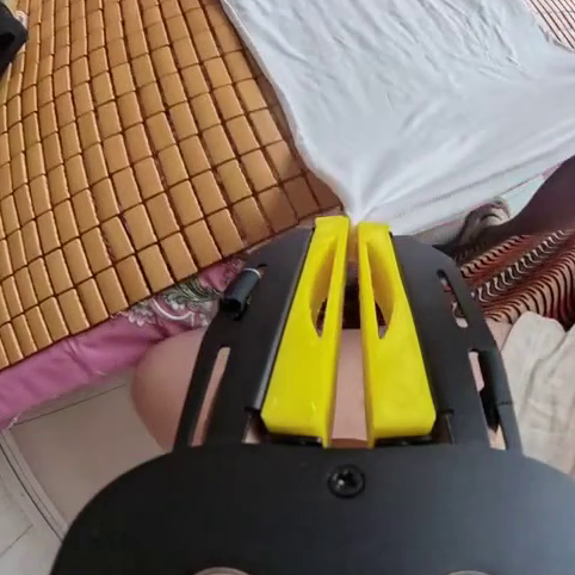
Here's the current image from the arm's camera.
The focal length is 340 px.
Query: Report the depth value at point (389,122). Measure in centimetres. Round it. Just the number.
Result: 28
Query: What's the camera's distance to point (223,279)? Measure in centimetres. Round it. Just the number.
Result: 28
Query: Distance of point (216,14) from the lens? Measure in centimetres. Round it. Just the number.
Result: 28
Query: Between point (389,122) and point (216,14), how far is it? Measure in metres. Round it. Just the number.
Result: 0.22
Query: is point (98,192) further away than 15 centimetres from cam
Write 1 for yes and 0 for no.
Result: 1
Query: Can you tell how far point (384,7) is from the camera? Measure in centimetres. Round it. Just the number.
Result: 28
